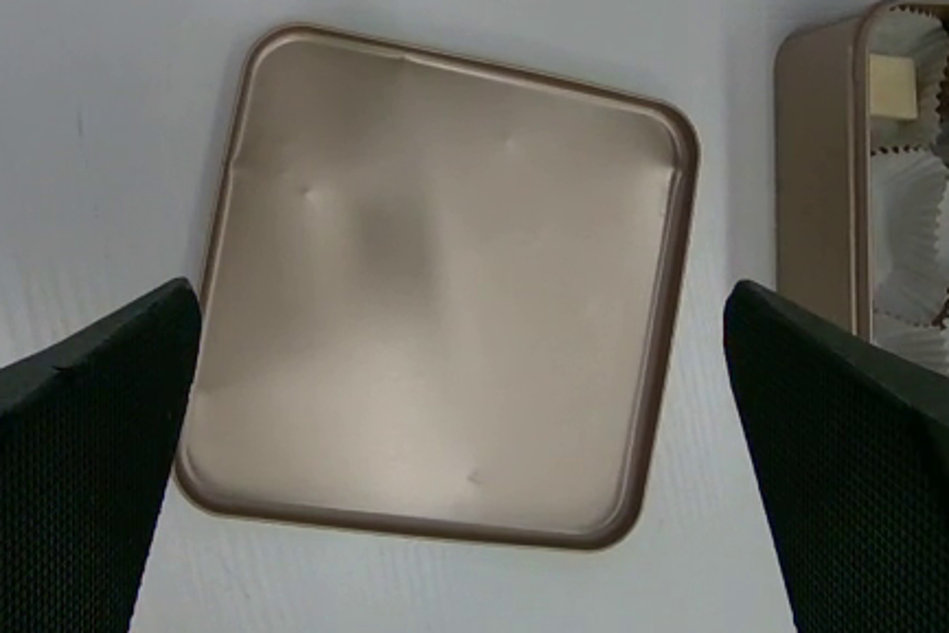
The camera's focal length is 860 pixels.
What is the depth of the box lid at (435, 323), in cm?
34.2
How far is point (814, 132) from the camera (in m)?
0.347
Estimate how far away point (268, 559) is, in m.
0.328
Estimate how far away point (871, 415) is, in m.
0.096
